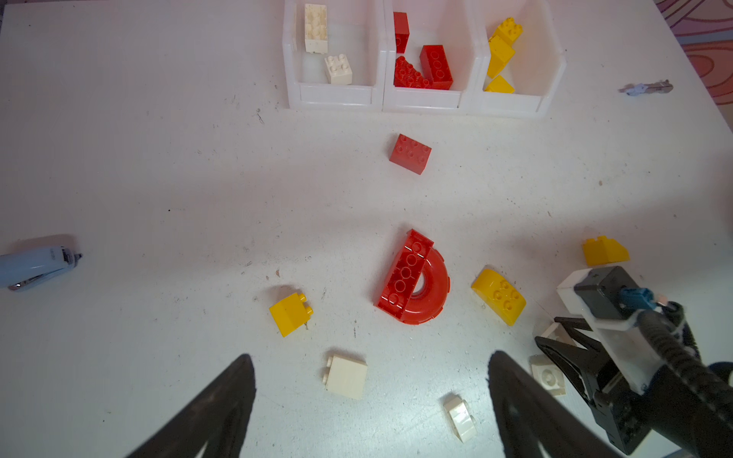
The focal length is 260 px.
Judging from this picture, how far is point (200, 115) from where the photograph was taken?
337mm

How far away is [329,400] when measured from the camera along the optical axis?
0.899 ft

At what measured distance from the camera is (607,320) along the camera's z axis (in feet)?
0.70

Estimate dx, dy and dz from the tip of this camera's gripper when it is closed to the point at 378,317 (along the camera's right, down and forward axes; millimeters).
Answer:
(13, 51, 206)

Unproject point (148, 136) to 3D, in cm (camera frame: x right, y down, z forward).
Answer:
(-27.5, -10.5, 32.2)

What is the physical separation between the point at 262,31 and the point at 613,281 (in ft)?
1.67

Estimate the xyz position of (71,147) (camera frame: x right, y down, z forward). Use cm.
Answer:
(-35.4, -8.7, 30.6)

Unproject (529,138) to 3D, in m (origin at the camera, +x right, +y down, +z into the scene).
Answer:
(0.248, -0.125, 0.394)

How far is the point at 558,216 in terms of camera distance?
0.37 m

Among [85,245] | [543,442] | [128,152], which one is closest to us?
[543,442]

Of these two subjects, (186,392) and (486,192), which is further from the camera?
(486,192)

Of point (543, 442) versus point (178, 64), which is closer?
point (543, 442)

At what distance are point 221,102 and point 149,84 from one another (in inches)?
3.75

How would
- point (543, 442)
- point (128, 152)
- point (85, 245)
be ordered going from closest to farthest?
point (543, 442) → point (85, 245) → point (128, 152)

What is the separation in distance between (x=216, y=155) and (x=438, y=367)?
14.31 inches

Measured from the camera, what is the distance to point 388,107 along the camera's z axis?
33.9 cm

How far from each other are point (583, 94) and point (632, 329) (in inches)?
15.51

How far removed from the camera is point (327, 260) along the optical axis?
311mm

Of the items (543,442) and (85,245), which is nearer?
(543,442)

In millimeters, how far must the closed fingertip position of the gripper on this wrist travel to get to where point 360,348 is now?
212

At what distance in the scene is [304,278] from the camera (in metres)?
0.30

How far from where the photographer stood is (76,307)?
0.27 metres

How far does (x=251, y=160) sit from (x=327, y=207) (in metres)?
0.11

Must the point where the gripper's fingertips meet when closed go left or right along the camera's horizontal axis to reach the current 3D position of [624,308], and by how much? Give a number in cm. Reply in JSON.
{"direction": "right", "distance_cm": 20.3}

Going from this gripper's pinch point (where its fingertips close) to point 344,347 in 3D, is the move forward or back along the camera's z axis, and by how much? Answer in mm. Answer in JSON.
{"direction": "forward", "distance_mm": 194}

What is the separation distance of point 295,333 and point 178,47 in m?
0.40

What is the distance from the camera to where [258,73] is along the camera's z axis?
36.4 cm
